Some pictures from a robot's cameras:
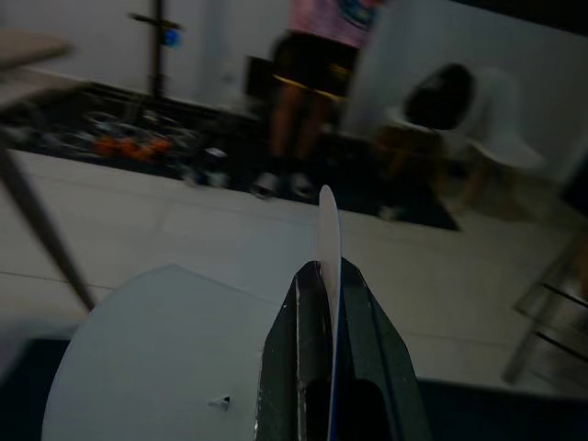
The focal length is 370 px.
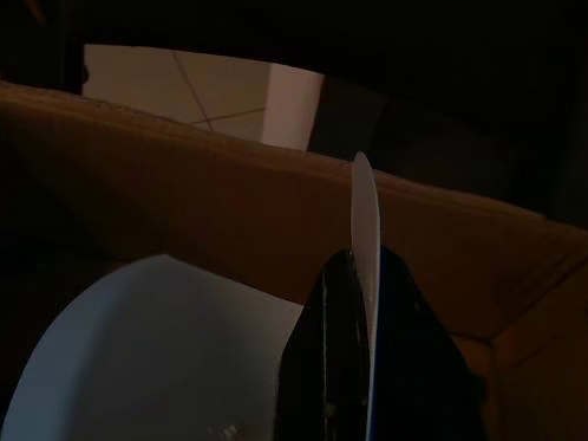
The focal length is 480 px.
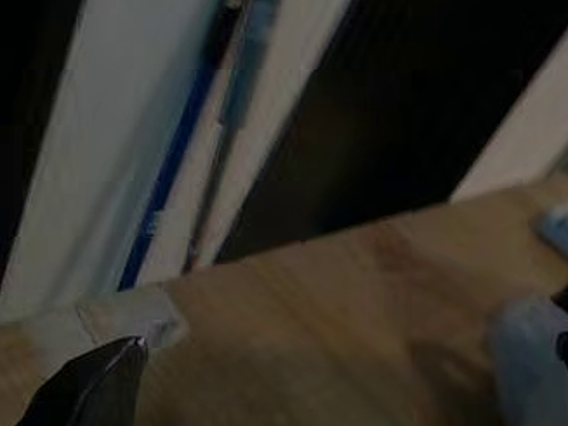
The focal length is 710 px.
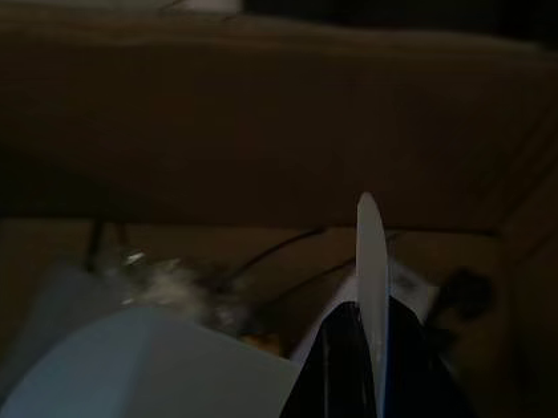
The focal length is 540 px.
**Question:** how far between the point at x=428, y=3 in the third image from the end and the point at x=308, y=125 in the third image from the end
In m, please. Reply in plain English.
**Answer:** It comes to 0.338 m.

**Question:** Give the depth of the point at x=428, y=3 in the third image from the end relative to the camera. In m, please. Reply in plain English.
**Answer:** It's 0.347 m away.

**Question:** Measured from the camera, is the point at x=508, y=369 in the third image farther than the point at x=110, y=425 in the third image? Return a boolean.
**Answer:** True

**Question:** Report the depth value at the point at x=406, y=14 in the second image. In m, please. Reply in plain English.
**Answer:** 0.352 m.

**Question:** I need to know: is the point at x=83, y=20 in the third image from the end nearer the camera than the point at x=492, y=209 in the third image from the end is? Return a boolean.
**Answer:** False

